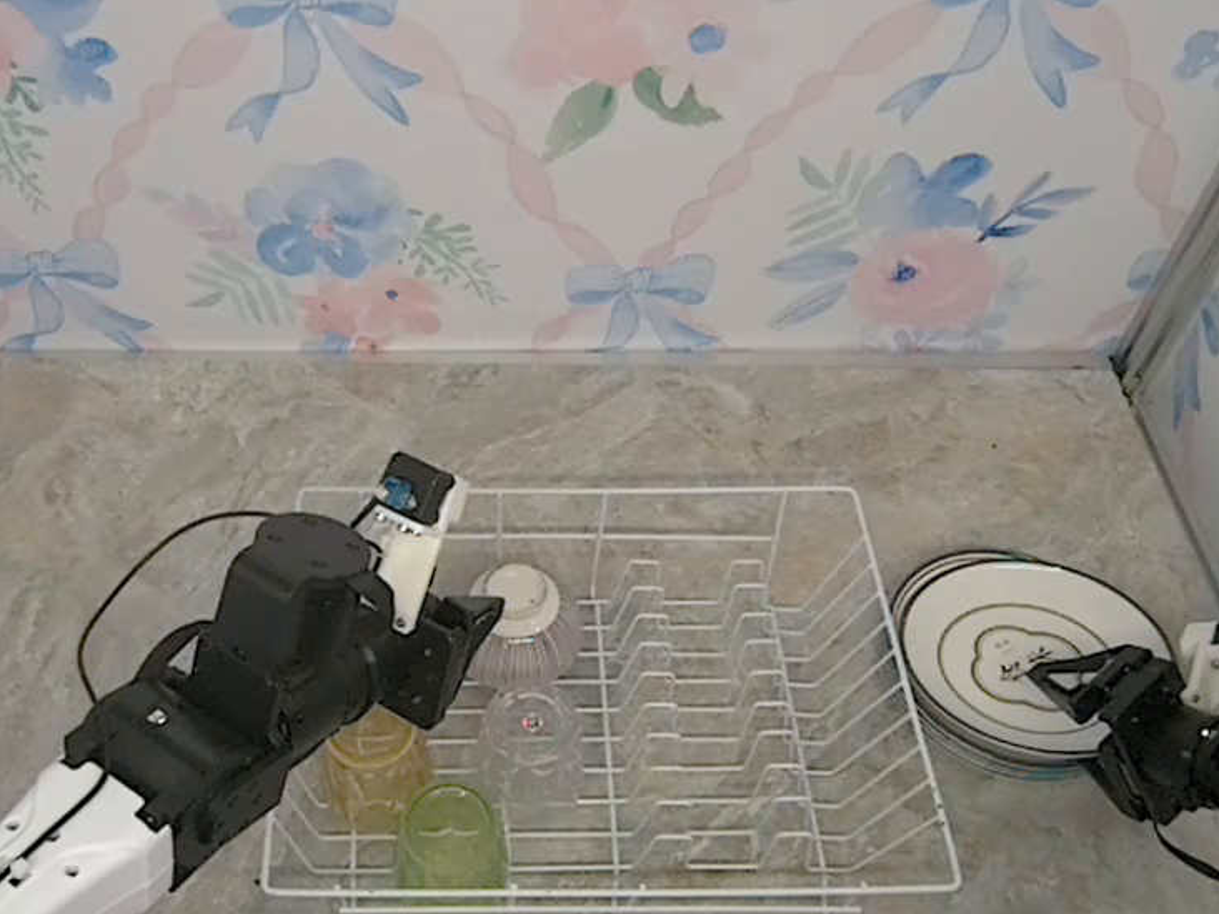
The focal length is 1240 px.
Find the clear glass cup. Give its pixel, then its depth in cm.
(530, 736), 85.4 cm
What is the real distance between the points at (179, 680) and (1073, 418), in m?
0.94
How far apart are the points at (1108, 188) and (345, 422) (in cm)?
72.4
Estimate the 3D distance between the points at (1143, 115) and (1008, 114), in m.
0.12
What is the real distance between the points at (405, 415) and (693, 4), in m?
0.45
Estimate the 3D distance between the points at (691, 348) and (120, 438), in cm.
56.9
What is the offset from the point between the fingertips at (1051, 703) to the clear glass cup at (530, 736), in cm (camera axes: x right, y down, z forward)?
-39.2, 1.0, -7.2
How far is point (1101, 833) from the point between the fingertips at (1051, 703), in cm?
10.4
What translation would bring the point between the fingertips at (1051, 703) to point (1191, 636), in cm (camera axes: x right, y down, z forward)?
7.9, -5.5, -4.4
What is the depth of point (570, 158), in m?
1.10
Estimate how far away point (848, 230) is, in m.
1.15
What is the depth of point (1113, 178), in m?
1.10
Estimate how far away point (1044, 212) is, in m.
1.14
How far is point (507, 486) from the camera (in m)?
1.13
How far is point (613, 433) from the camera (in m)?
1.18
